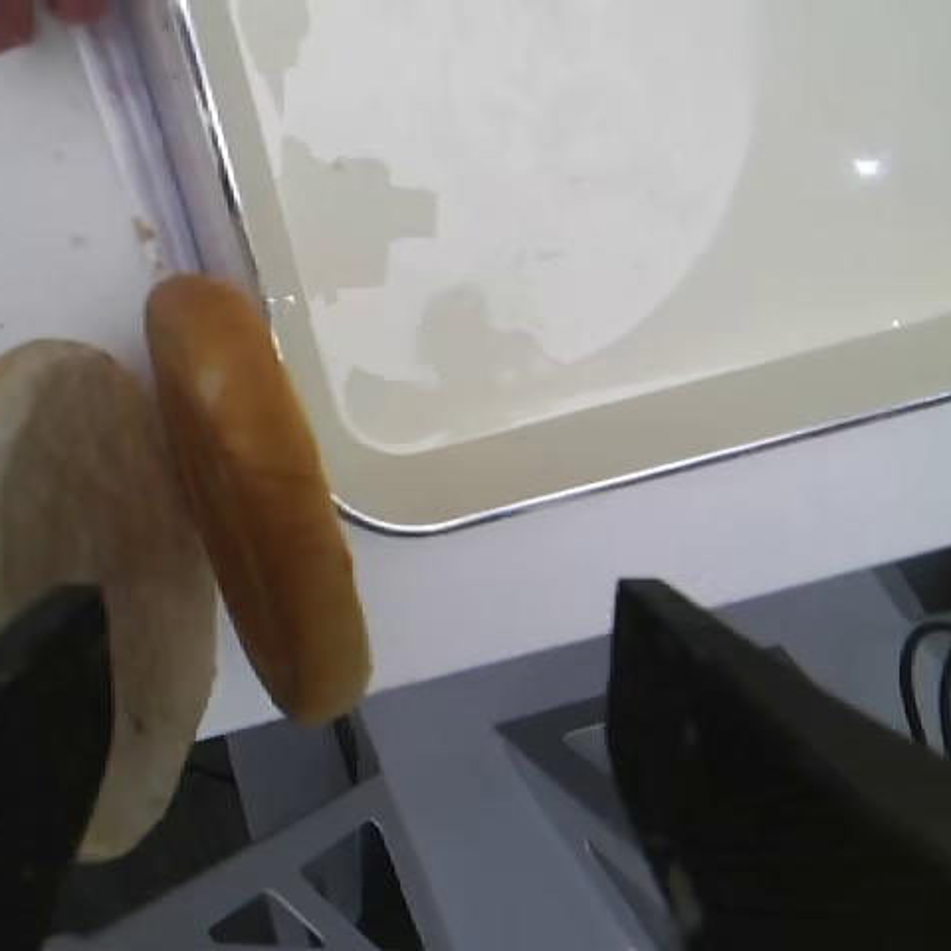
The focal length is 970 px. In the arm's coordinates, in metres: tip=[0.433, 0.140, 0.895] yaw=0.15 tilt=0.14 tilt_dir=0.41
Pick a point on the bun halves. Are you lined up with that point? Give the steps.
Bun halves: at (145, 565)
Spot straight below the gripper: (334, 547)
Error right in the picture ~ -0.033 m
Error up in the picture ~ -0.024 m
Picture right, in the arm's axes = (cos(yaw), sin(yaw)) = (cos(0.15), sin(0.15)) = (0.989, 0.149)
Picture up, in the arm's axes = (-sin(yaw), cos(yaw)) = (-0.149, 0.989)
Move = error right * picture right + error up * picture up = -0.033 * (0.989, 0.149) + (-0.024) * (-0.149, 0.989) = (-0.029, -0.029) m
Goal = tip + move = (0.433, 0.140) + (-0.029, -0.029) = (0.404, 0.111) m
Distance to move = sqrt((-0.029)**2 + (-0.029)**2) = 0.041 m
Lined up (within 0.02 m)? 0.041 >= 0.02, so no
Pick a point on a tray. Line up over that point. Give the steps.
Tray: at (611, 478)
Spot straight below the gripper: (334, 547)
Error right in the picture ~ 0.074 m
Error up in the picture ~ -0.021 m (measured in the arm's xy plane; from this camera angle, the point appears above the landing spot)
Picture right, in the arm's axes = (cos(yaw), sin(yaw)) = (cos(0.15), sin(0.15)) = (0.989, 0.149)
Picture up, in the arm's axes = (-sin(yaw), cos(yaw)) = (-0.149, 0.989)
Move = error right * picture right + error up * picture up = 0.074 * (0.989, 0.149) + (-0.021) * (-0.149, 0.989) = (0.076, -0.010) m
Goal = tip + move = (0.433, 0.140) + (0.076, -0.010) = (0.509, 0.130) m
Distance to move = sqrt(0.076**2 + (-0.010)**2) = 0.077 m
Lined up before the move (within 0.02 m)? 0.077 >= 0.02, so no
